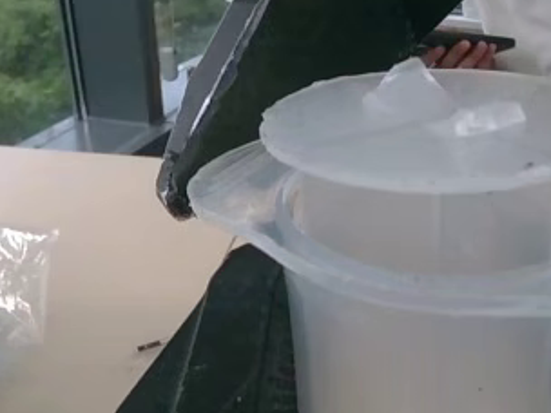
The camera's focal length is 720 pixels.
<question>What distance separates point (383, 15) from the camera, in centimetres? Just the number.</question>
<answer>11.9</answer>
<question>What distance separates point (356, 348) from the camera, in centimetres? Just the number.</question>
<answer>7.5</answer>
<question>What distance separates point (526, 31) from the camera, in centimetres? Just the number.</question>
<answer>93.3</answer>
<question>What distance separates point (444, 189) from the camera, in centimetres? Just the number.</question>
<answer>6.6</answer>
